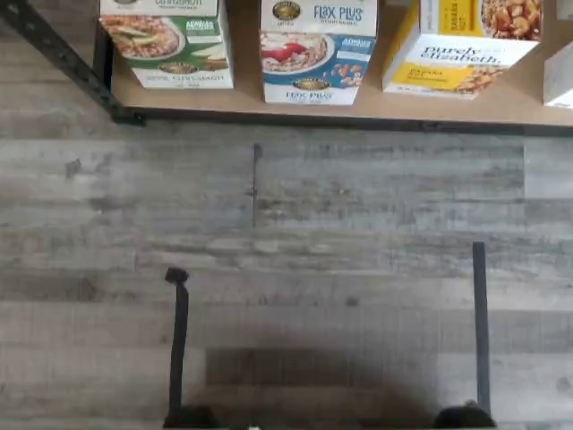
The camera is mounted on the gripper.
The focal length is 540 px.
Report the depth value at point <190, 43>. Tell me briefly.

61.7 cm.

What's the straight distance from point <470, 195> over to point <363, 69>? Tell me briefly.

I'd say 31.1 cm.

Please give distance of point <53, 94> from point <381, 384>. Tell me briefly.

Just about 67.8 cm.

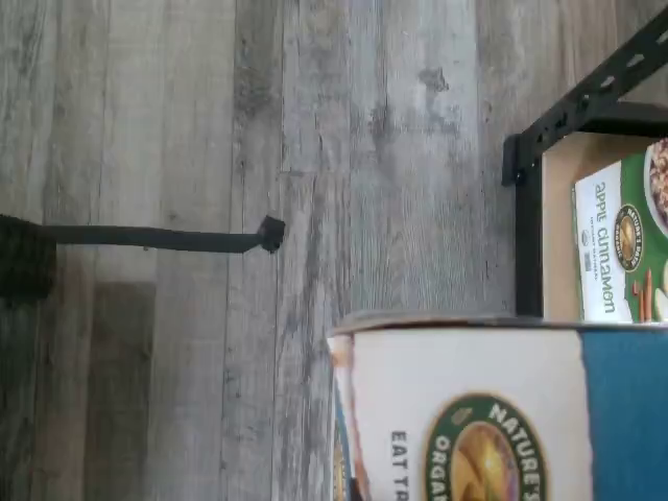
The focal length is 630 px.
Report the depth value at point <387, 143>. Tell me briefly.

63.3 cm.

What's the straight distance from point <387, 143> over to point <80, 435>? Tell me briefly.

I'd say 39.8 cm.

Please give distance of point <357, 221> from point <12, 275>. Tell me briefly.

Just about 30.4 cm.

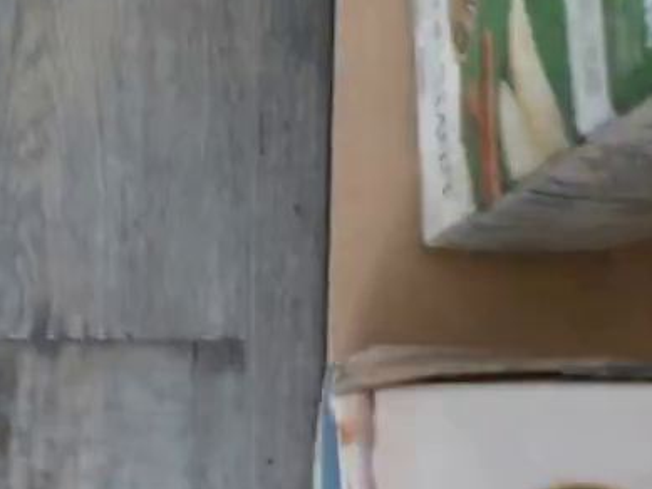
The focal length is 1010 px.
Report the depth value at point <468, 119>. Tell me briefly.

25.0 cm.

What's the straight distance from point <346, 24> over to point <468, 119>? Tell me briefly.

I'd say 10.2 cm.

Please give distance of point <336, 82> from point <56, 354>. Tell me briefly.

Just about 15.6 cm.

